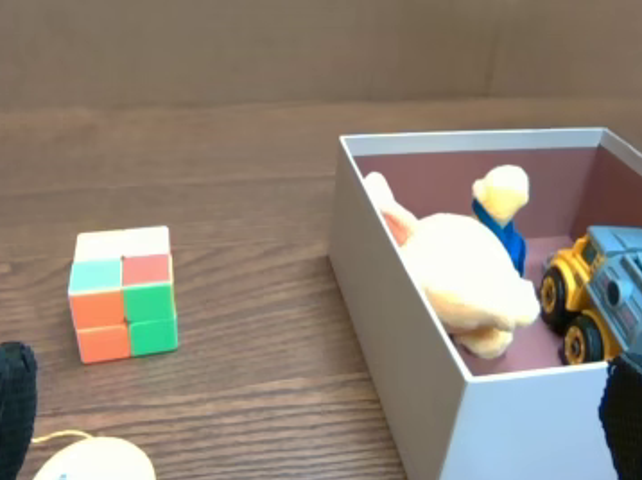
How much jaw opening does the cube near column 124, row 310 require?
A: 0.180 m
B: 0.347 m
C: 0.094 m
D: 0.049 m
D
